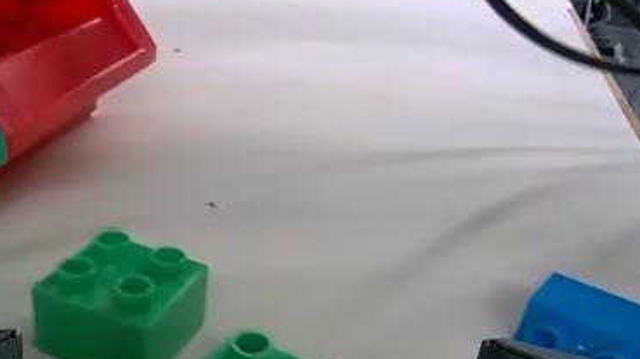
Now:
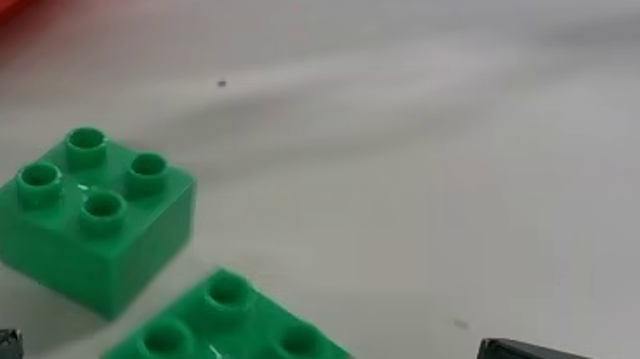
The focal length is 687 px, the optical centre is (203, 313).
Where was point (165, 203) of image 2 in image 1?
[185, 285]
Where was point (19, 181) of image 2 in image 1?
[59, 271]
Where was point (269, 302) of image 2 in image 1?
[289, 352]
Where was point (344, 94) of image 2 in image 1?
[323, 206]
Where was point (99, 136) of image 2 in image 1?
[124, 236]
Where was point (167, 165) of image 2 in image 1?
[184, 256]
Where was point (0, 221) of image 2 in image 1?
[42, 308]
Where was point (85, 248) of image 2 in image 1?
[121, 323]
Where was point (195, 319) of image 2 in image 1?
out of view
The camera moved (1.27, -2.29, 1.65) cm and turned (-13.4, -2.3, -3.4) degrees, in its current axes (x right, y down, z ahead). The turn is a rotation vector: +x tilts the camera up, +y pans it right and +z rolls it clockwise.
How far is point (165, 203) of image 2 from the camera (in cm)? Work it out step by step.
Match in image 1: (185, 285)
Lens distortion: small
Without the rotation = (185, 285) rotated by (13.4, 2.3, 3.4) degrees = (219, 119)
Parallax in y = 119 − 203 = -84 px
Pixels from centre = 119 − 313 = -194 px
Depth = (focal length × move down − pixels from centre × move ahead) / parallax = (687 × (-2.29) − (-194) × 1.65) / (-84) = (-1573.23 − (-320.1)) / (-84) = -1253.13 / (-84) = 14.9 cm
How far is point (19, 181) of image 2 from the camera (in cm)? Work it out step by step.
Match in image 1: (59, 271)
Lens distortion: small
Without the rotation = (59, 271) rotated by (13.4, 2.3, 3.4) degrees = (90, 97)
Parallax in y = 97 − 181 = -84 px
Pixels from centre = 97 − 313 = -216 px
Depth = (focal length × move down − pixels from centre × move ahead) / parallax = (687 × (-2.29) − (-216) × 1.65) / (-84) = (-1573.23 − (-356.4)) / (-84) = -1216.83 / (-84) = 14.5 cm
